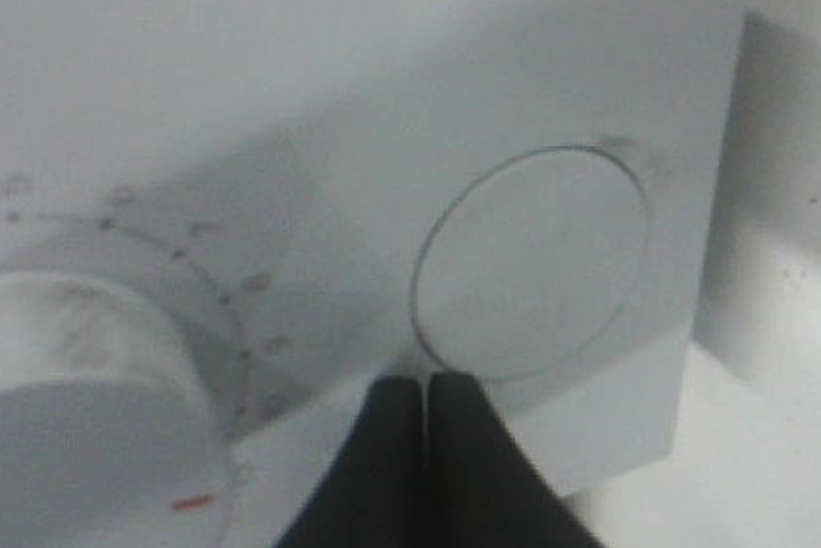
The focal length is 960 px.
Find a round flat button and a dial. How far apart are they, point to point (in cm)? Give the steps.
Round flat button: at (539, 260), depth ≈ 12.2 cm
Dial: at (20, 472), depth ≈ 8.4 cm
Offset in the image plane ≈ 5.3 cm
Depth offset = 12.2 - 8.4 = 3.8 cm
Total distance = √(offset in the image plane² + depth offset²) = √(5.3² + 3.8²) = 6.5 cm
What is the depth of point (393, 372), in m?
0.119
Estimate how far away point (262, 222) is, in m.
0.102
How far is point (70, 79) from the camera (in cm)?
8.8
